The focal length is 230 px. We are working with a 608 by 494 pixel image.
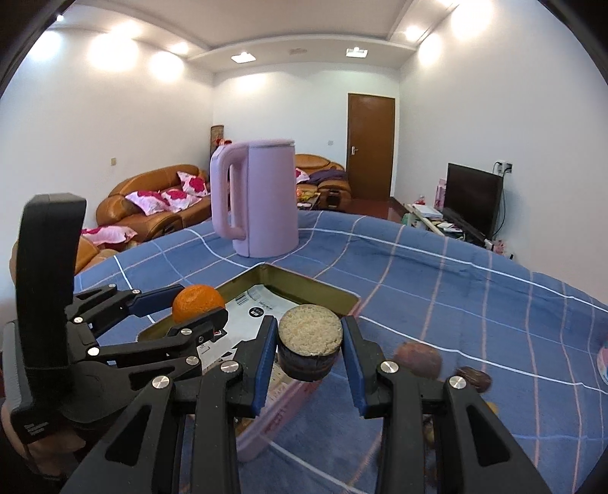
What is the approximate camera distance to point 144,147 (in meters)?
2.250

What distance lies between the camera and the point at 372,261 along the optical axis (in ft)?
1.289

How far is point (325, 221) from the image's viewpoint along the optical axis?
482mm

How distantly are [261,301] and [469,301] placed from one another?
1.014 feet

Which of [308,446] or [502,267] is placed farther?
[502,267]

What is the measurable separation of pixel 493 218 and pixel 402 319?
1.438 m

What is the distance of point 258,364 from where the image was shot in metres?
0.080

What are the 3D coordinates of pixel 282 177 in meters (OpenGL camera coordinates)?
(-0.041, 0.145, -0.384)

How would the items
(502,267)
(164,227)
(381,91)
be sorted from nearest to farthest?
1. (502,267)
2. (164,227)
3. (381,91)

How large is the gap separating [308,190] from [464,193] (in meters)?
1.936

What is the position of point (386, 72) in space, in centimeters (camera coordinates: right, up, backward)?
(146.5, 348.3, -304.8)

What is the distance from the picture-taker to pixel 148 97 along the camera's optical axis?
1.997 meters

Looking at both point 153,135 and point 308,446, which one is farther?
point 153,135

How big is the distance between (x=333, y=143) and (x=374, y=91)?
4.331ft

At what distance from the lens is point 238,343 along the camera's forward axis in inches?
9.40

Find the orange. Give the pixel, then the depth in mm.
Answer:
(198, 302), 164 mm

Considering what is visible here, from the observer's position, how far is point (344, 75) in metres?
3.187

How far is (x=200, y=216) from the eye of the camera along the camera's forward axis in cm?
226.8
